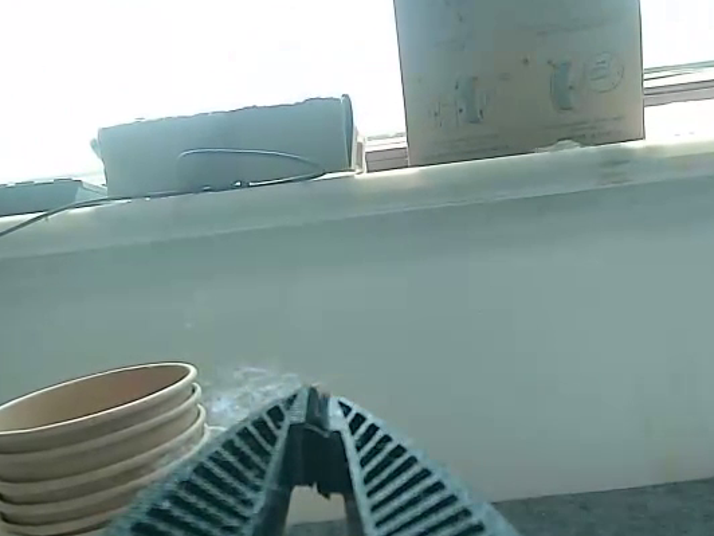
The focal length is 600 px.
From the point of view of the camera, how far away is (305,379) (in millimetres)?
479

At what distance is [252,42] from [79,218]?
0.456 metres

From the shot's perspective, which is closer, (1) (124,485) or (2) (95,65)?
(1) (124,485)

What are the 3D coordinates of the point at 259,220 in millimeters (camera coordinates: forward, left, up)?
(455, 73, 35)

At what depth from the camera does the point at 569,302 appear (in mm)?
469

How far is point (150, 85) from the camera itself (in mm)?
833

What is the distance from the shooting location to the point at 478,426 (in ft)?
1.568

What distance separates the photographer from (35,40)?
808mm

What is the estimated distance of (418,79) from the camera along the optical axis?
0.487 meters

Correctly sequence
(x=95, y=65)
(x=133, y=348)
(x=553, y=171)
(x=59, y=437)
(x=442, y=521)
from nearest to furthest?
(x=442, y=521), (x=59, y=437), (x=553, y=171), (x=133, y=348), (x=95, y=65)

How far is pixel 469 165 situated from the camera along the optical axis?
0.445 m

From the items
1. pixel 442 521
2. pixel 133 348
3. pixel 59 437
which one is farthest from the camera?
pixel 133 348

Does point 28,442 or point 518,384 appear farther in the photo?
point 518,384

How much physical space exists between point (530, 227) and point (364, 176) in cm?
13.4

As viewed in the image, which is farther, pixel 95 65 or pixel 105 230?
pixel 95 65

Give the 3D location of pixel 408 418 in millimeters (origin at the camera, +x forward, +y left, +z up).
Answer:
(479, -41, -120)

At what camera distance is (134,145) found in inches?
18.03

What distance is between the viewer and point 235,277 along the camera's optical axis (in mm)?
475

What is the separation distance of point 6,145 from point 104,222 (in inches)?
20.22

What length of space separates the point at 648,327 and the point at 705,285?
5.2cm

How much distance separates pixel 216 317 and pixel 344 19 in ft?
1.671

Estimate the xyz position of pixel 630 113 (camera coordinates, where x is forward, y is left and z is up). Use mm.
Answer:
(469, -209, 118)

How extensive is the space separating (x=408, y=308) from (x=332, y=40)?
0.493m
